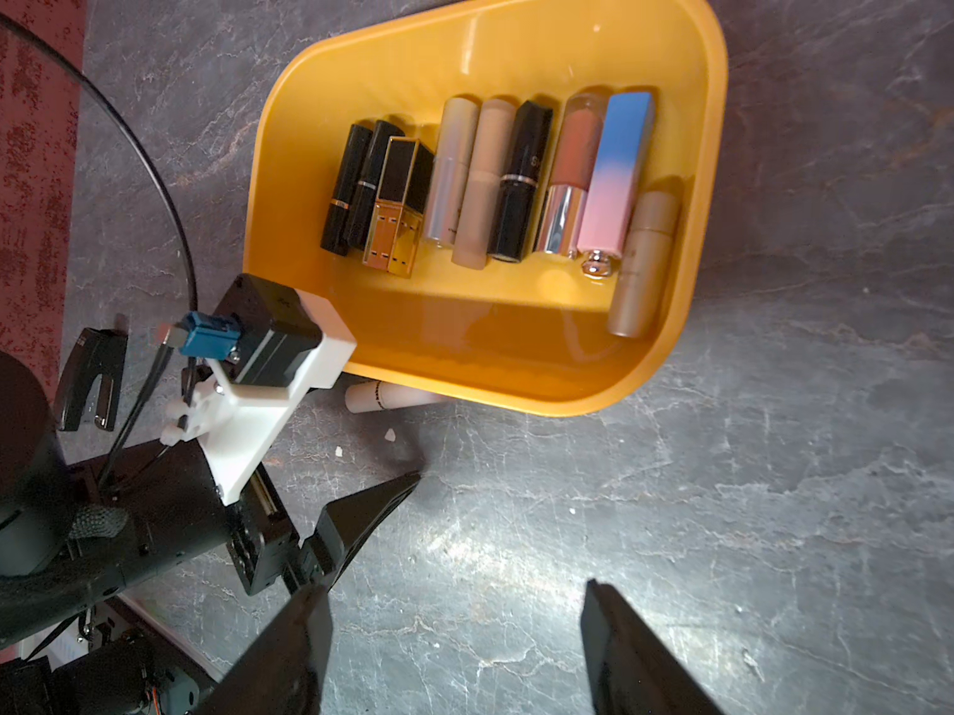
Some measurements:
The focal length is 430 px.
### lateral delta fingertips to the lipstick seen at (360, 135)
Left: 0.062 m.

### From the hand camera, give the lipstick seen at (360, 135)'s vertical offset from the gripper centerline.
Up: 0.092 m.

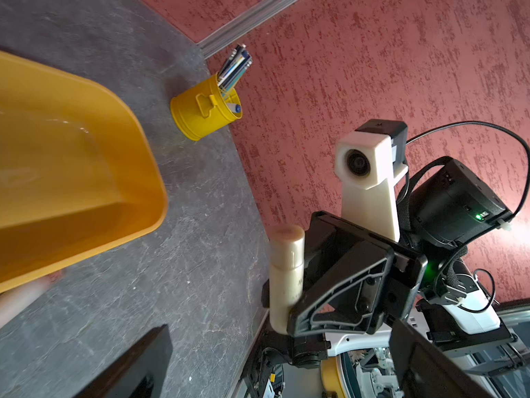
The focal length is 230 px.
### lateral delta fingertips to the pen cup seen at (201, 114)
Left: 0.154 m.

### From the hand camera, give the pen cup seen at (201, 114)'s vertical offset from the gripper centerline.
Up: 0.031 m.

